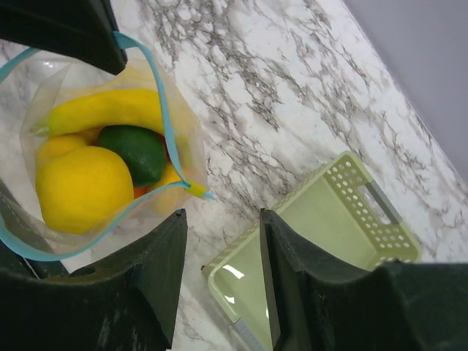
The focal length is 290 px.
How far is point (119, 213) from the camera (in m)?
0.23
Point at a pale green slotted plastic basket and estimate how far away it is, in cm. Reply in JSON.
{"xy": [338, 208], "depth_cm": 51.1}
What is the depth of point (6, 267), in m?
0.34
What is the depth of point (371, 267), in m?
0.50
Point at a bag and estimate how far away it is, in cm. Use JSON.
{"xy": [142, 73], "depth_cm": 29.2}
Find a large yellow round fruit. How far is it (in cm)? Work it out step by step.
Location: (85, 184)
Edge pixels: (65, 153), (99, 221)
Size in the image = √((99 − 65)² + (221 − 153)²) = 76 px
Real size ≈ 6.1 cm
Distance = focal length × real size / size in the image = 290 × 6.1 / 76 = 23.3 cm
